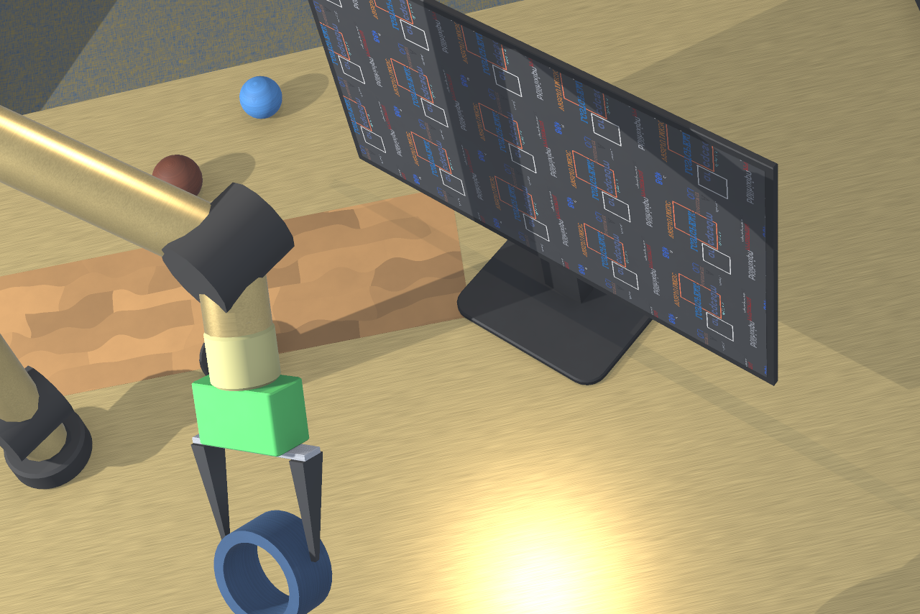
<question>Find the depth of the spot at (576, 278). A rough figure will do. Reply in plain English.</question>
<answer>Roughly 197 cm.</answer>
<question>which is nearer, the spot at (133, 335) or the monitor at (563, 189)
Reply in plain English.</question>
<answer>the monitor at (563, 189)</answer>
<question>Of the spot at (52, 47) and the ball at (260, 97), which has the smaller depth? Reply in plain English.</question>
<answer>The ball at (260, 97) is nearer.</answer>
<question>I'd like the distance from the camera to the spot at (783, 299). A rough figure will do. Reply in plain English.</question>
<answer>About 199 cm from the camera.</answer>
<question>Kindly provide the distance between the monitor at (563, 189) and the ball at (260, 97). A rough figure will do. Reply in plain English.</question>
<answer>It's about 60 cm.</answer>
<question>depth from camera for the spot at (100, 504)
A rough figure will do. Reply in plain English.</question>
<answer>Roughly 197 cm.</answer>
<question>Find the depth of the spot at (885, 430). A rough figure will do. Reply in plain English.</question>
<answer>The camera is 187 cm from the spot at (885, 430).</answer>
